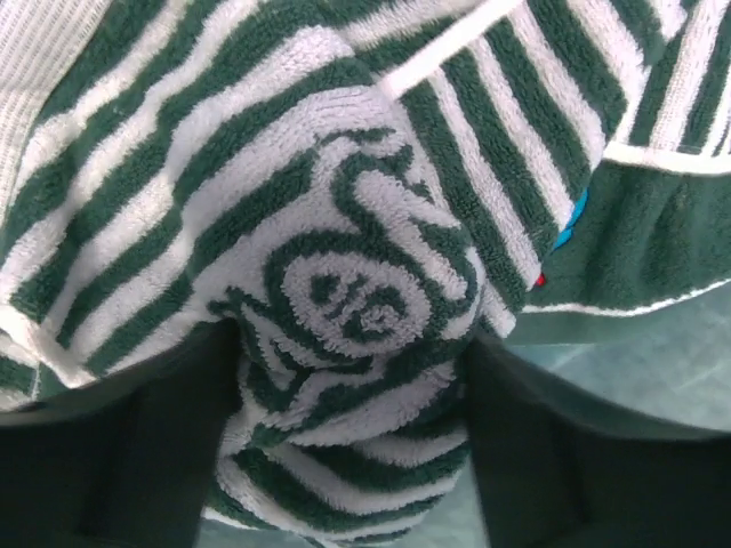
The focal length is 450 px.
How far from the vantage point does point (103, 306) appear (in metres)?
0.13

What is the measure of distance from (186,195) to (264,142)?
0.03 m

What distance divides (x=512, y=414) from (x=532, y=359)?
102 millimetres

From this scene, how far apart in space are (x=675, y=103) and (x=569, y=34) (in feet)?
0.19

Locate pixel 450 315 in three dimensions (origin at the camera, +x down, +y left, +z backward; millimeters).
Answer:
(10, -21, -110)

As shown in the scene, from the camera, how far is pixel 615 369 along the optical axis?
198mm

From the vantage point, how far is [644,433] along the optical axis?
6.0cm

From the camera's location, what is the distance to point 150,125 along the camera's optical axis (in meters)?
0.11

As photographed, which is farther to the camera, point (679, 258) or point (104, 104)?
point (679, 258)

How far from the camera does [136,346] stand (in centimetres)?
13.0

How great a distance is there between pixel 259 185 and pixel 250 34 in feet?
0.13

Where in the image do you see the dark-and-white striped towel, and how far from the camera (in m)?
[343,228], 0.104 m

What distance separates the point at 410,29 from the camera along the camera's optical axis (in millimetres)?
119

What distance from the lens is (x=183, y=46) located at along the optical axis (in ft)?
0.37

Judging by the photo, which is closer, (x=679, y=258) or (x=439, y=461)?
(x=439, y=461)

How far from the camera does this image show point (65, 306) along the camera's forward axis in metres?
0.13

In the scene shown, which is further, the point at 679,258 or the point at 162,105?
the point at 679,258

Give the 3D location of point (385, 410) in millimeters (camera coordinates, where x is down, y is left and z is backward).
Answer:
(35, -6, -116)
